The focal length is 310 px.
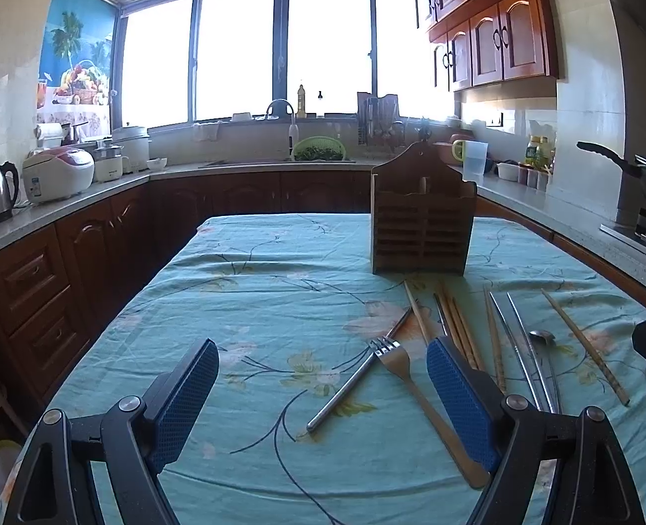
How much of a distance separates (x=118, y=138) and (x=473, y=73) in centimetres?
192.5

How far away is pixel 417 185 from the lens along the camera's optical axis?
17.06 inches

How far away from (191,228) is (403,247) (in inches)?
46.26

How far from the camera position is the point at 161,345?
0.291 m

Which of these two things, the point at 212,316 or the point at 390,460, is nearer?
the point at 390,460

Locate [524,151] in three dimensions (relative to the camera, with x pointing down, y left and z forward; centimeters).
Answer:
(-57.6, -105.2, 133.9)

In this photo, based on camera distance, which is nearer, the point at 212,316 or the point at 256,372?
the point at 256,372

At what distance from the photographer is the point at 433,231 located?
43.7cm

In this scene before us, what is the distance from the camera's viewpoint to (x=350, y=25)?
1.624 metres

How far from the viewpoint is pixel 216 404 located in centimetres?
23.4

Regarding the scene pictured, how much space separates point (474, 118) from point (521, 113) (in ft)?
1.769

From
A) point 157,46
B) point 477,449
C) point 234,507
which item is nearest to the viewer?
point 477,449

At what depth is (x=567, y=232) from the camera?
53.2 cm

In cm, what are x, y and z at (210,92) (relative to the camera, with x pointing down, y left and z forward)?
(-106.3, 70.2, 169.5)

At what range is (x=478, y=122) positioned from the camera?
1744 millimetres

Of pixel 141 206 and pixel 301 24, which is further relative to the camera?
pixel 301 24

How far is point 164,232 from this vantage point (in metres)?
1.355

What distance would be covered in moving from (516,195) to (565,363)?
0.733 metres

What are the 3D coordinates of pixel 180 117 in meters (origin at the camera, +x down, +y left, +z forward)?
(-0.917, 0.899, 1.715)

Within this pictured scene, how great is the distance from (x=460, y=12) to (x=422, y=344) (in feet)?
5.499

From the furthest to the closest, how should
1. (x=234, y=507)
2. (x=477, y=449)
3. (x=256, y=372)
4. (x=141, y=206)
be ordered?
(x=141, y=206) > (x=256, y=372) > (x=234, y=507) > (x=477, y=449)

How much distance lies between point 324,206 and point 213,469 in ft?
4.337

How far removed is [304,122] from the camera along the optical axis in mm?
1731
